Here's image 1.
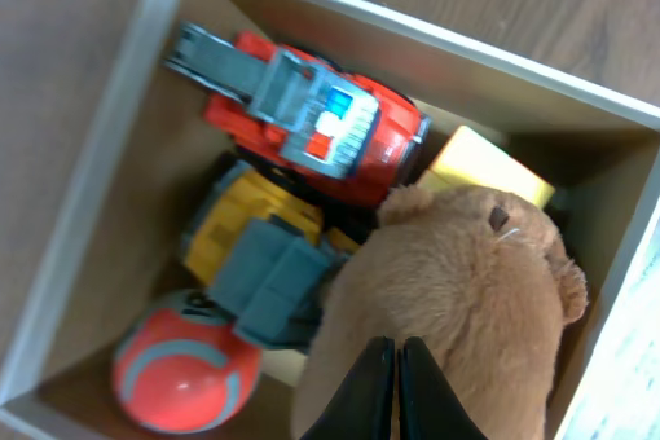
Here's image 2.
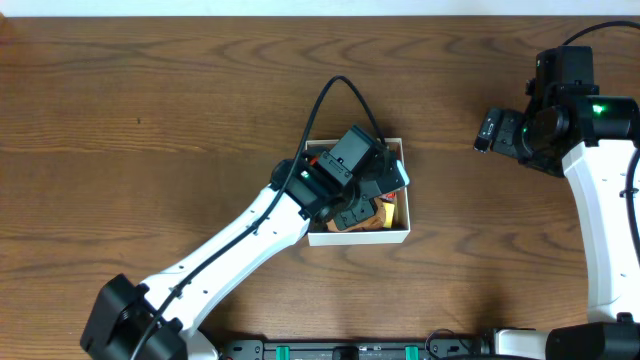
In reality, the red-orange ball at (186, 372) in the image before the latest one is 2.1 in wide.
